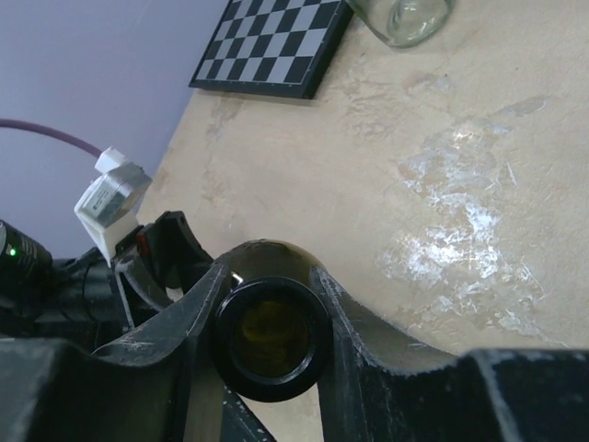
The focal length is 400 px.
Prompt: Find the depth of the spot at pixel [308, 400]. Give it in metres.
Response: 0.047

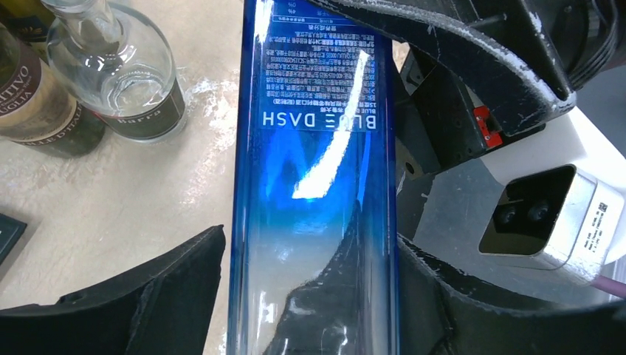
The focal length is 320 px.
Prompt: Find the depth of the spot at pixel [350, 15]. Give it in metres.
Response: 0.118

